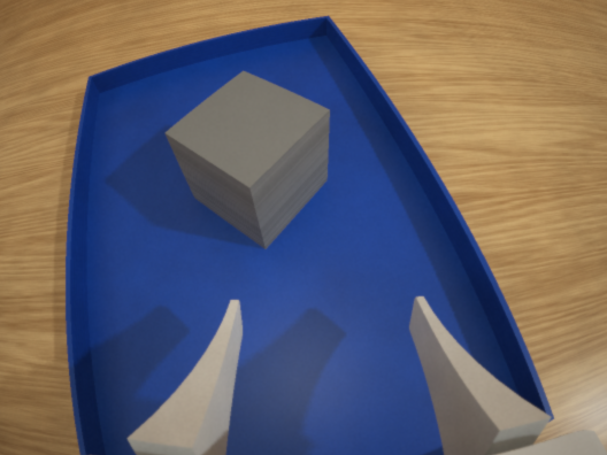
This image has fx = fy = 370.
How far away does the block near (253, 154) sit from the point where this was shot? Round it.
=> The camera is 14 centimetres from the block near (253, 154).
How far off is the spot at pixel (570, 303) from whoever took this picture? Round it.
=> The camera is 15 centimetres from the spot at pixel (570, 303).
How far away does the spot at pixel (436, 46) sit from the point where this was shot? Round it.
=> Estimated at 26 centimetres.
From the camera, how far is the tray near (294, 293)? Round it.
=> The depth is 16 centimetres.
